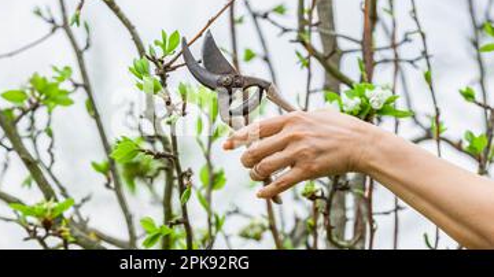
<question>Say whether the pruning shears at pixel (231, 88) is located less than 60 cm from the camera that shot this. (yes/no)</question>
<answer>no</answer>
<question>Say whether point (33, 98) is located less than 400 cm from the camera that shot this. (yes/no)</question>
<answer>yes</answer>
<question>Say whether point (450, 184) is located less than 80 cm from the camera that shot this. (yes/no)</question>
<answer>no</answer>
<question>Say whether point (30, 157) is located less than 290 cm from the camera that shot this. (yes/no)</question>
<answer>yes</answer>
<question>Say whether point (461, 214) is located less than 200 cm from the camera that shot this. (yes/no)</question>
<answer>yes</answer>
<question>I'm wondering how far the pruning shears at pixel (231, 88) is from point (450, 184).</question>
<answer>As the crow flies, point (450, 184) to the pruning shears at pixel (231, 88) is 248 mm.</answer>
